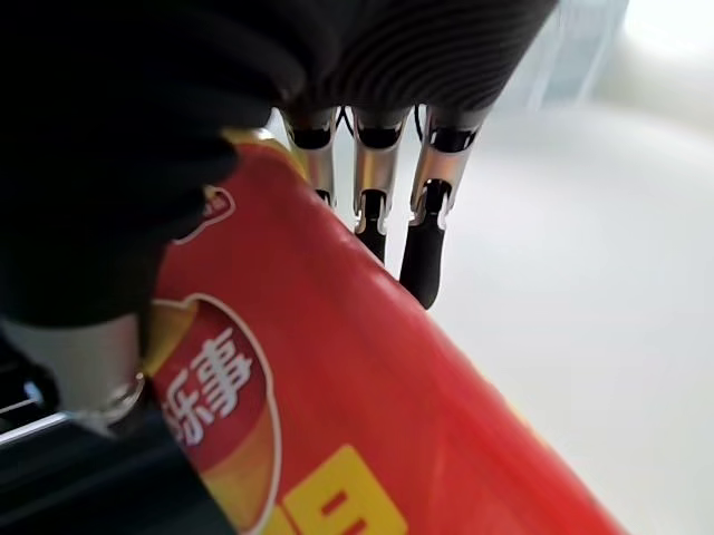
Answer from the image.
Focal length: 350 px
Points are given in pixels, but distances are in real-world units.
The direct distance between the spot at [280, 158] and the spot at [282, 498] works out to 0.082 m.
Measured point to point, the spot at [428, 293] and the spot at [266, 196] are 0.094 m apart.
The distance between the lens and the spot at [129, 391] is 0.078 m.
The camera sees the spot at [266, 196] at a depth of 0.091 m.
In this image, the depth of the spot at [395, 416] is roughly 0.068 m.
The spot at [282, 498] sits 0.069 m from the camera.
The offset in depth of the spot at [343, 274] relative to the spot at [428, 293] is -0.077 m.
